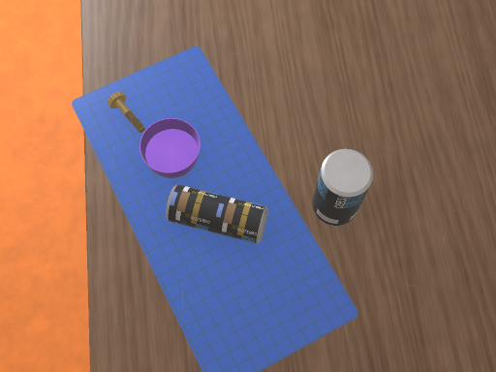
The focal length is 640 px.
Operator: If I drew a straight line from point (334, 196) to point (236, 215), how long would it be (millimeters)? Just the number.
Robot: 135
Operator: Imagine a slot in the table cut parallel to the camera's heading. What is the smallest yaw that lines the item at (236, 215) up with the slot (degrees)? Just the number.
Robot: 76
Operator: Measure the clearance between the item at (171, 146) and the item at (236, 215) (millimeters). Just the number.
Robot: 20
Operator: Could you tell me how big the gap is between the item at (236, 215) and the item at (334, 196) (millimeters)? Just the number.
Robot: 66
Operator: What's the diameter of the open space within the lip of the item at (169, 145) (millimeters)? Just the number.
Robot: 85
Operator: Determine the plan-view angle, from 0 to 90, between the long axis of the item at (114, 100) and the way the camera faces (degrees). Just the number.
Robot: 40
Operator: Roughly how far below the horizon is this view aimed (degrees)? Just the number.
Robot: 68
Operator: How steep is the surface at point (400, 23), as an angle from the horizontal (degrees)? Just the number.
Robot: 0
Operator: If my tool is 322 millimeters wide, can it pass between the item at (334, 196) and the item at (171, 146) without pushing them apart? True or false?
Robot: False
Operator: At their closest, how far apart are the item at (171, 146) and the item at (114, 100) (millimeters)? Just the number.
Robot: 11
